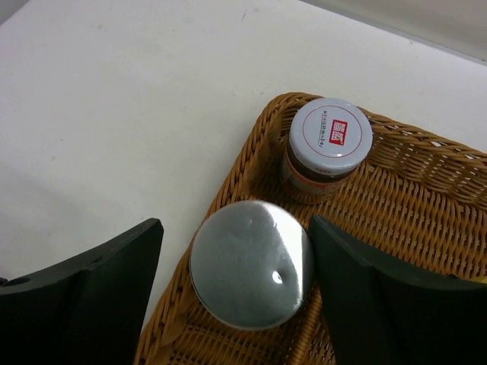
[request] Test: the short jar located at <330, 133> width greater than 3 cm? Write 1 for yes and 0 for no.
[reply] 1
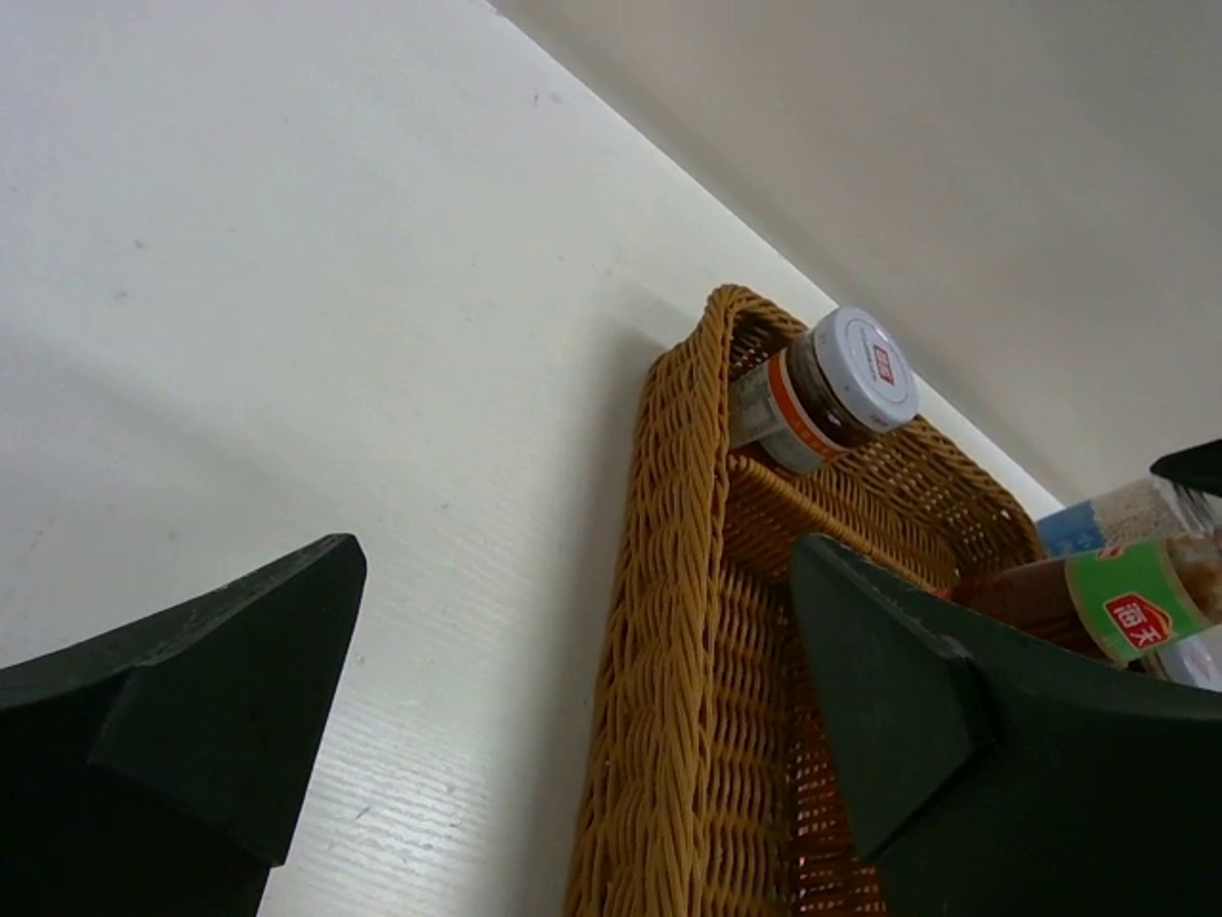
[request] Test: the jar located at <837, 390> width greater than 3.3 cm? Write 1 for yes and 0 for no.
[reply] 1
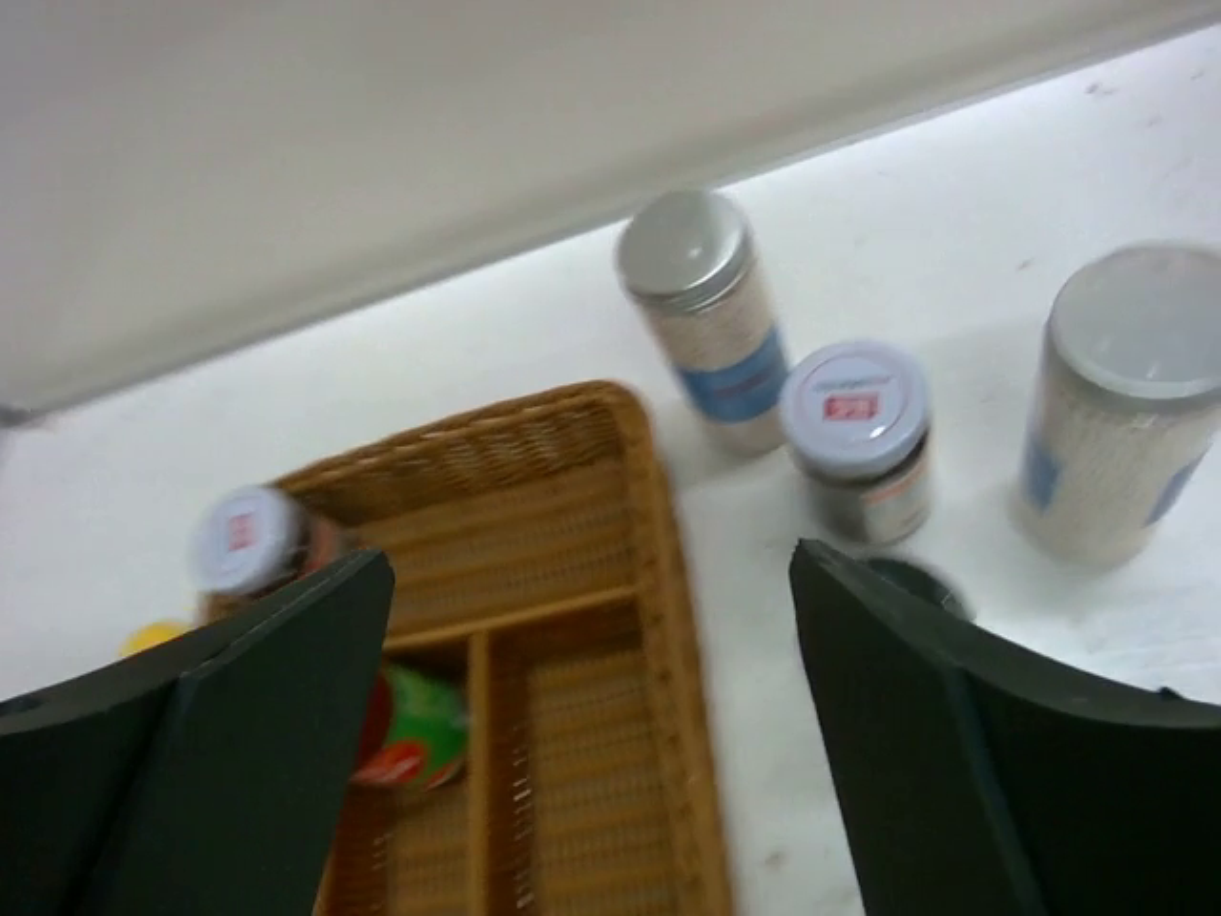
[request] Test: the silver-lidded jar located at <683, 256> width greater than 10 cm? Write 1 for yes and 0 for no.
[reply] 0
